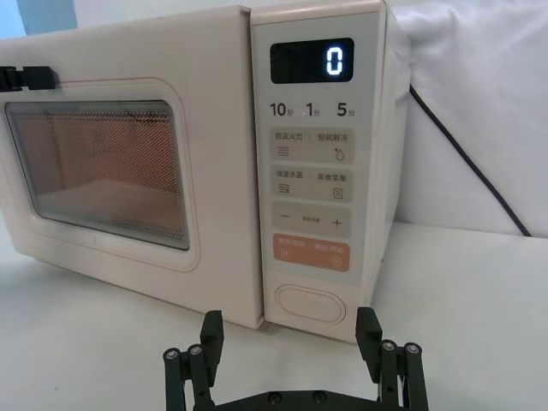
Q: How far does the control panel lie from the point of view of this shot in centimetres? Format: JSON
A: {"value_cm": 22.6}
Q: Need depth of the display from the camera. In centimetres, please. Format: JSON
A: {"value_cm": 20.3}
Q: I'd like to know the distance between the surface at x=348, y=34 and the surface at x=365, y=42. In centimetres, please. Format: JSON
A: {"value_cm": 1.1}
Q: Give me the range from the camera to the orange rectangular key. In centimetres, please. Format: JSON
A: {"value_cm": 24.8}
